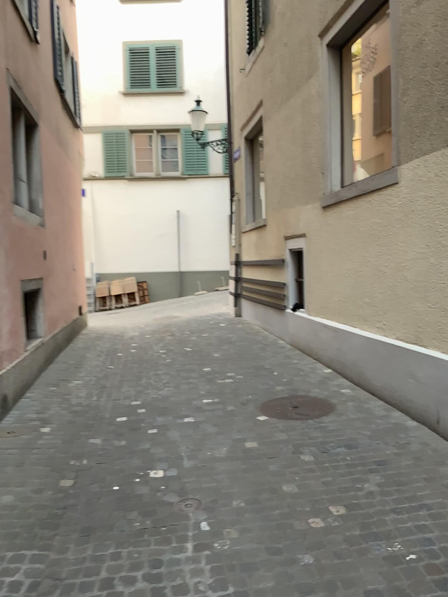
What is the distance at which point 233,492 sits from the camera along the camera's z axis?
3.09 meters

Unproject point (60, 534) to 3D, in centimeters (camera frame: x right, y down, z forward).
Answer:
(-89, 128, 271)

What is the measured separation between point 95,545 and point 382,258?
3360mm

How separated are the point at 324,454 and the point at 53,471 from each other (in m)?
1.89

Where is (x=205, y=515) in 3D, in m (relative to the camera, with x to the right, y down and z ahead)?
(-0.11, 1.24, 2.83)

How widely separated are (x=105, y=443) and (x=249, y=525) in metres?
1.64

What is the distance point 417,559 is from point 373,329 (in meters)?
2.74

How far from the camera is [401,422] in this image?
161 inches

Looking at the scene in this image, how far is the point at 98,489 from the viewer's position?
10.5ft

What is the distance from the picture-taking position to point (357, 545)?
249 cm

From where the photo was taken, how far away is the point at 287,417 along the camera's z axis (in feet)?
14.3

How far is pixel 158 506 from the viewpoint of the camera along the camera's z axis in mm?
2961

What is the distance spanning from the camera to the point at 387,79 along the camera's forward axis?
15.4ft

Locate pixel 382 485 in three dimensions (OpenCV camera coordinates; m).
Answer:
(0.96, 1.15, 3.06)

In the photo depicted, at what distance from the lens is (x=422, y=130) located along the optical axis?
395 cm

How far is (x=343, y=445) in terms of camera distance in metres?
3.68
